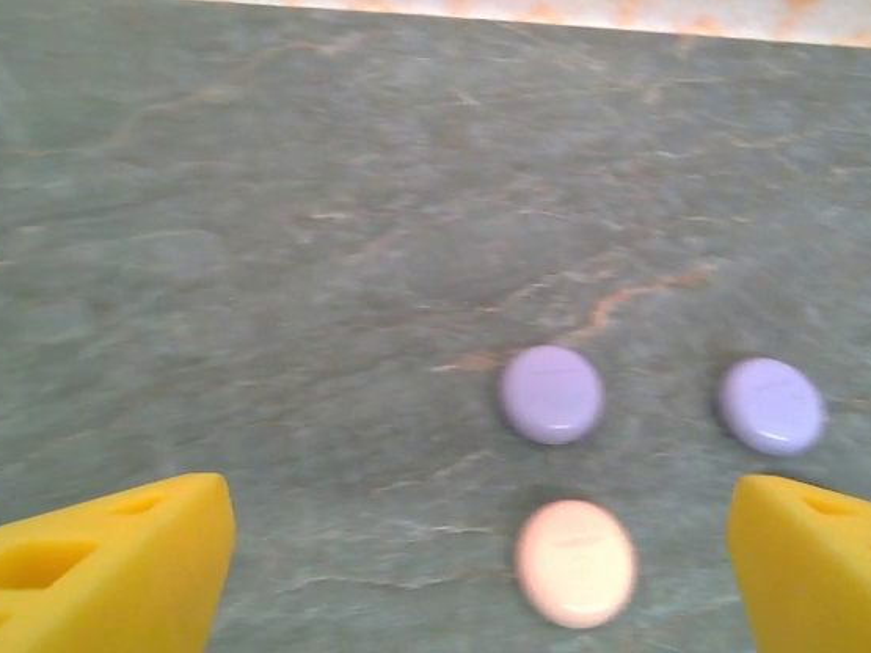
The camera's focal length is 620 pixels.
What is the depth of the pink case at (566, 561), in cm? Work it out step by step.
Physical size ≈ 5.0 cm
Edge pixels: (515, 548), (634, 578)
Size in pixels = √((634 − 515)² + (578 − 548)²) = 123 px
Distance from the camera = focal length × physical size / size in pixels = 620 × 5.0 / 123 = 25.2 cm
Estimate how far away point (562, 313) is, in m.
0.34
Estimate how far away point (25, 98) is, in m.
0.41
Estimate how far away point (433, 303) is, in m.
0.34
